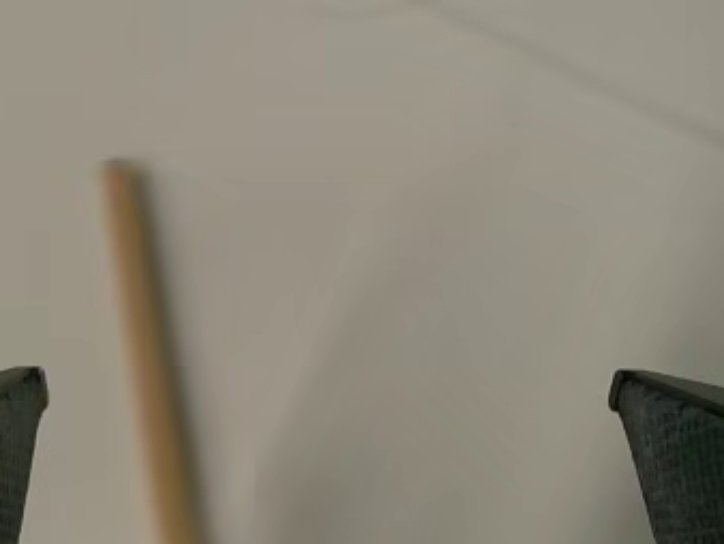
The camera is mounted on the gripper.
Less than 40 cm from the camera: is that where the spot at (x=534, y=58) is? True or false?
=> true
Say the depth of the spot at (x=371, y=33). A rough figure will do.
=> around 23 cm
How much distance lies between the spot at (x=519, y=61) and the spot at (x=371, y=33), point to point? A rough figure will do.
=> around 4 cm
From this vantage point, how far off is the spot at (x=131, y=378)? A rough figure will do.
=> around 17 cm
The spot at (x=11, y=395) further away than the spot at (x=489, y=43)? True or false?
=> false
